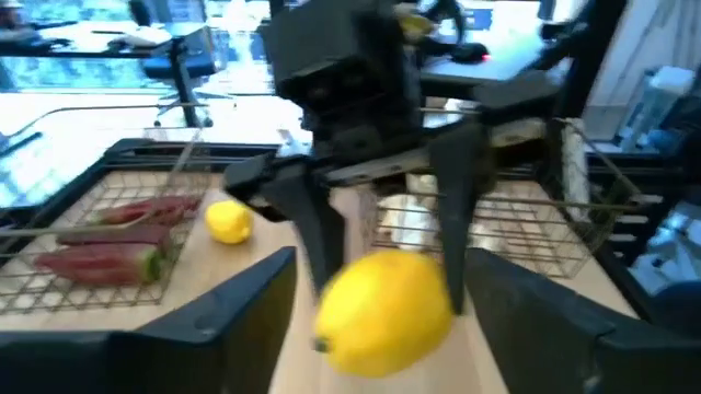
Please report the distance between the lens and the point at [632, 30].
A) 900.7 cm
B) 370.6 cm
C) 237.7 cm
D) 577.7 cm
C
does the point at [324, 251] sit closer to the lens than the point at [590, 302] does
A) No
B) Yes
A
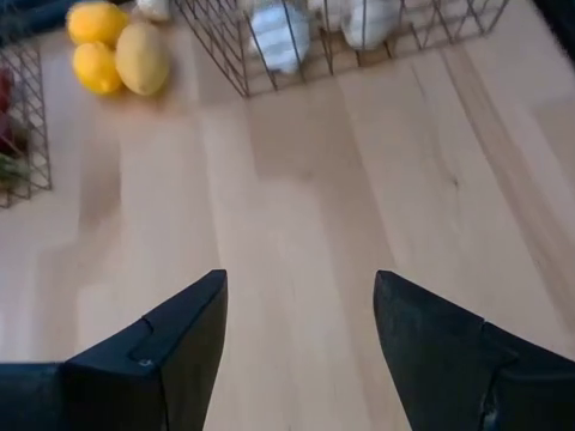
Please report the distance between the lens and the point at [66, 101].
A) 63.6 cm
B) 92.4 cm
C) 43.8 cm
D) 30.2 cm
C
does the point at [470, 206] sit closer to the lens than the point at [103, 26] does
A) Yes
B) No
A
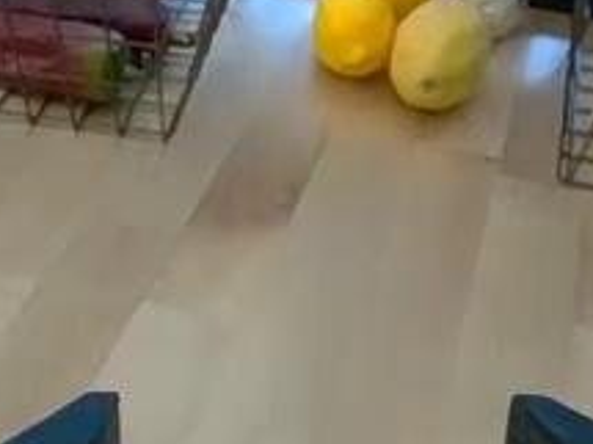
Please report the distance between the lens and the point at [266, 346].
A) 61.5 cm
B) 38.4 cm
B
